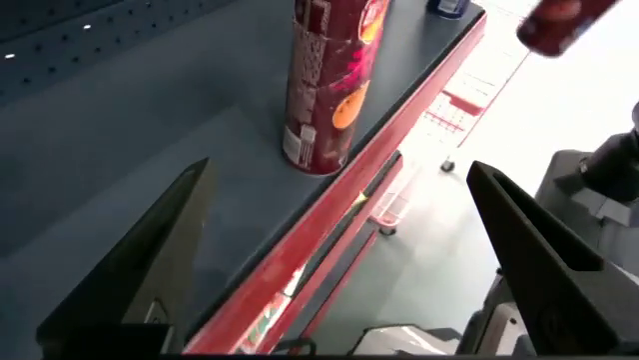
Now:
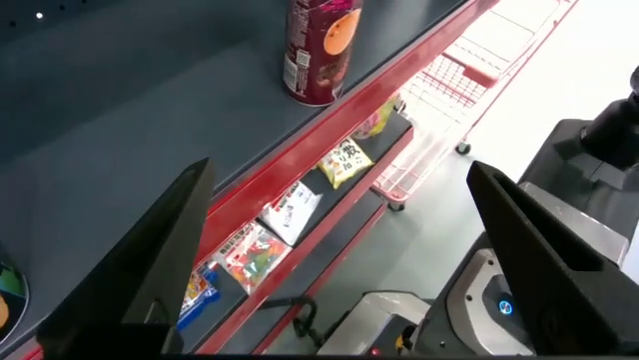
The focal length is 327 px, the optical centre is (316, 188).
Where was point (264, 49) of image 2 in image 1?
[258, 112]
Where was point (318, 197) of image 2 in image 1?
hidden
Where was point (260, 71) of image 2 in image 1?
[256, 139]
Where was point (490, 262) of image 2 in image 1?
[513, 320]
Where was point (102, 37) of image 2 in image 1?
[77, 111]
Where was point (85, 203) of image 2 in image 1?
hidden
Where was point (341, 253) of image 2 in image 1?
[338, 287]
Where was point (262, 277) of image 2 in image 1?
[262, 334]
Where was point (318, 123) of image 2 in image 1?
[326, 196]
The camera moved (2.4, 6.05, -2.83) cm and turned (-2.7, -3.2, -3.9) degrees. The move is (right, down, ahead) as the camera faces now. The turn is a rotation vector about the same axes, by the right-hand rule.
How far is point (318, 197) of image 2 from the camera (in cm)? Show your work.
In image 1: hidden, so can't triangulate
Depth by eye ≈ 74.9 cm
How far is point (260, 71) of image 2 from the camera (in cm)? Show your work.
In image 1: (256, 139)
Lens distortion: small
Without the rotation = (256, 139) rotated by (2.7, 3.2, 3.9) degrees = (278, 120)
Shift in y = 120 − 71 = 49 px
Pixels from centre = 120 − 188 = -68 px
Depth = (focal length × move down − pixels from centre × move ahead) ÷ shift = (327 × 6.05 − (-68) × (-2.83)) ÷ 49 = (1978.35 − 192.44) ÷ 49 = 1785.91 ÷ 49 = 36.4 cm
